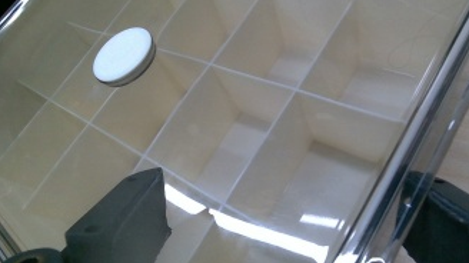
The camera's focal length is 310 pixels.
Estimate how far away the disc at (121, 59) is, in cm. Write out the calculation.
Real span ≈ 3.4 cm
Opposite edges: (100, 81), (149, 32)
Apparent span = sqrt((149 - 100)^2 + (81 - 32)^2) = 69 px
Depth = focal length * real span / apparent span = 310 * 3.4 / 69 = 15.3 cm
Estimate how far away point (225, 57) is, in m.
0.18
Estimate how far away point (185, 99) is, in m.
0.17
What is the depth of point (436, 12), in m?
0.14
